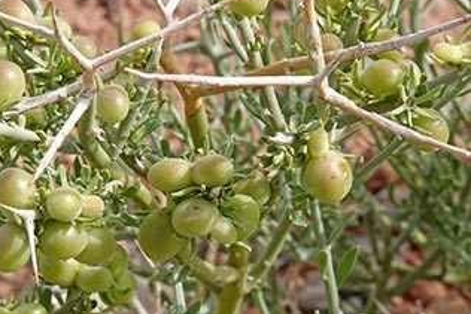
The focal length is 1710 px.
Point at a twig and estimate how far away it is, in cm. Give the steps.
Pixel: (227, 81)
Edge pixels: (125, 70), (313, 84)
Span in pixels = √((313 − 125)² + (84 − 70)²) = 189 px
Actual span ≈ 2.8 cm
Depth = focal length × actual span / span in pixels = 1710 × 2.8 / 189 = 25.3 cm
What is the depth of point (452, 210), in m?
0.402
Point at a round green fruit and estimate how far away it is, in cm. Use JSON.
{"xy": [0, 84], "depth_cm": 26.1}
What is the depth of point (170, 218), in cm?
27.0
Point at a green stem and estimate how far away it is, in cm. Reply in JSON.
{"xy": [331, 292], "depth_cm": 30.5}
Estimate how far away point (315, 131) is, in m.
0.264
